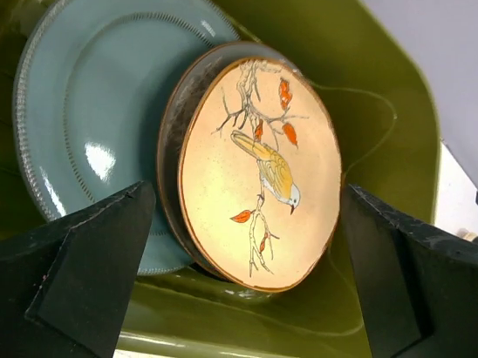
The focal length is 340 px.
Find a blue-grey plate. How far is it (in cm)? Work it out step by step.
Position in the image: (81, 123)
Endpoints: (23, 50), (158, 125)
Size in the image = √((158 − 23)² + (125 − 50)²) = 154 px
Real size ≈ 9.4 cm
Distance from the camera = focal length × real size / size in the image = 340 × 9.4 / 154 = 20.8 cm
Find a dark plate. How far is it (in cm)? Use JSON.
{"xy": [171, 110], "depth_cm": 24.9}
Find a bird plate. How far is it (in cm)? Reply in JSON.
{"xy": [260, 175], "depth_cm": 29.4}
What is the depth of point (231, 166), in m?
0.275
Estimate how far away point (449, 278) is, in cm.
6.4
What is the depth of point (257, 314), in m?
0.309
